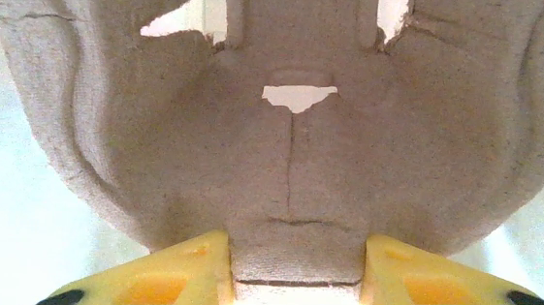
Question: How far are the tips of the gripper jaws from the brown pulp carrier located at (295, 64) (metres)? Round it. Leave out the unit.
Answer: 0.05

